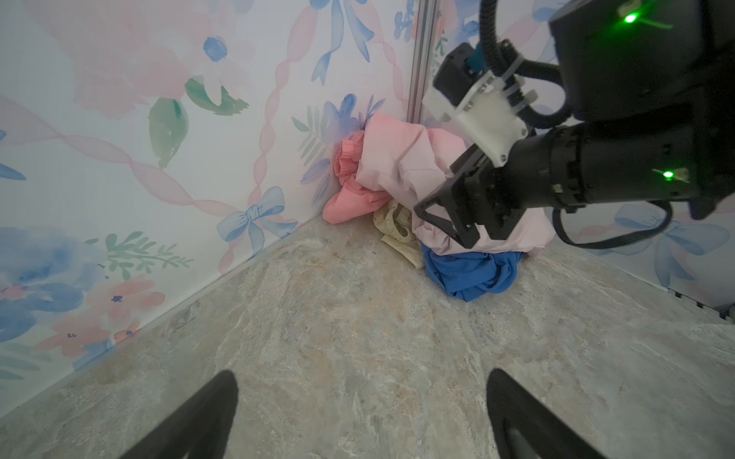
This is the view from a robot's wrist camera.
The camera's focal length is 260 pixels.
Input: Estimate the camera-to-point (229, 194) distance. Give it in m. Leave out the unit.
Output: 0.460
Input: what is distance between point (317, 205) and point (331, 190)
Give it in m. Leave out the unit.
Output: 0.050
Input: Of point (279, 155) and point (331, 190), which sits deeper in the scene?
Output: point (331, 190)
